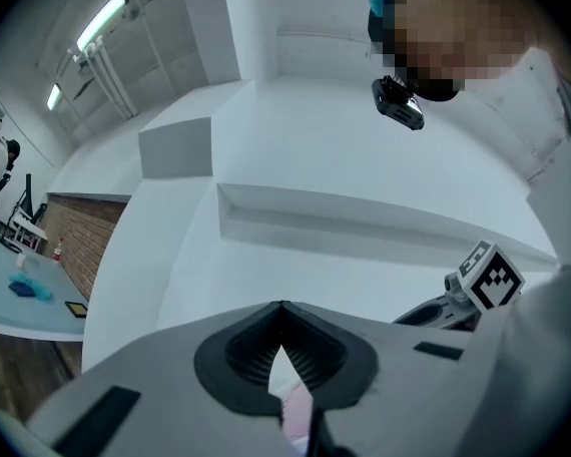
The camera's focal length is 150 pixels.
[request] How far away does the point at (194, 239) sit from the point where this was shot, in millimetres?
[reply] 406 mm
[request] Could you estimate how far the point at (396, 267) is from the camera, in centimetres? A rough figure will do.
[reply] 51 cm
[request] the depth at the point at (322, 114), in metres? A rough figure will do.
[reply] 0.70 m
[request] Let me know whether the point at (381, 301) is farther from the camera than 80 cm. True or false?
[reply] false
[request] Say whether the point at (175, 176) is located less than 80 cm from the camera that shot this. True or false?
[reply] true
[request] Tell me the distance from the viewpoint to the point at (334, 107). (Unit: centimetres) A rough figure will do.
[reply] 75 cm
